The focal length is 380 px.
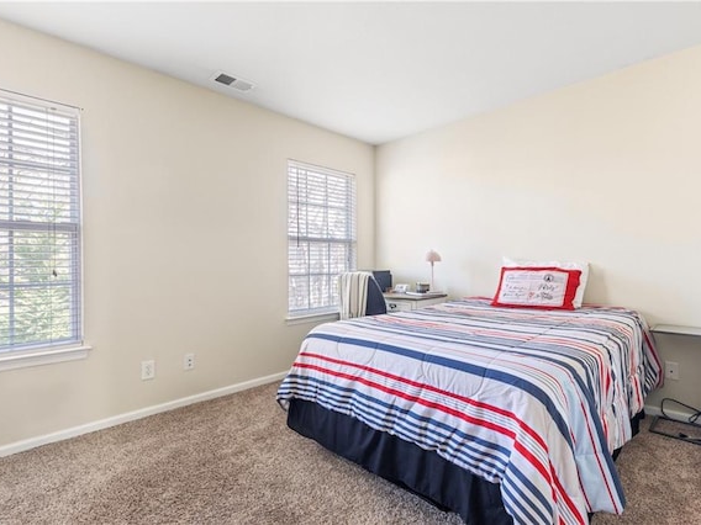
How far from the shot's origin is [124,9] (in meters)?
2.04

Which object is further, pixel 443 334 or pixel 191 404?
pixel 191 404

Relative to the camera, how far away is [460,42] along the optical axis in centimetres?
233

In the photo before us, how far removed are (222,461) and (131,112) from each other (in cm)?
229

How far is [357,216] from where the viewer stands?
13.8ft

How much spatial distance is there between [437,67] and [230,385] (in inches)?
113

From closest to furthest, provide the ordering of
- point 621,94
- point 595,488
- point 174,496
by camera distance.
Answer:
point 595,488 < point 174,496 < point 621,94

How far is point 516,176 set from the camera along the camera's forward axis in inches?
128

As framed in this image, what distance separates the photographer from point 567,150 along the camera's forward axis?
9.72 ft

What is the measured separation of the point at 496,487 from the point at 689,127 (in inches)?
104

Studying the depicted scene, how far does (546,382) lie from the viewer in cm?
127

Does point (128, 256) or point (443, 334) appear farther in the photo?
point (128, 256)

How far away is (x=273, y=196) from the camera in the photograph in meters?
3.40

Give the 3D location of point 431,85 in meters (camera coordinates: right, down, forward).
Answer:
(0.62, -1.36, 2.90)

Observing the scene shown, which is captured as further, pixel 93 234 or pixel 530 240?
pixel 530 240

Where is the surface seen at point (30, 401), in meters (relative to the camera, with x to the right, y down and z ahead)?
(-1.83, 0.79, 2.20)

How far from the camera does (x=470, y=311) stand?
261 cm

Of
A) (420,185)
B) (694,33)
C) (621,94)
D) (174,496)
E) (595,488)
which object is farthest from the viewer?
(420,185)

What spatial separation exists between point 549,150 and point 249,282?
2706 millimetres

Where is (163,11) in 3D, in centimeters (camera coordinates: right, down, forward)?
(-100, -135, 206)

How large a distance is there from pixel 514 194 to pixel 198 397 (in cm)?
306

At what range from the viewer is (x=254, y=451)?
214cm

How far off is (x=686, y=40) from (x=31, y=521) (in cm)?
424
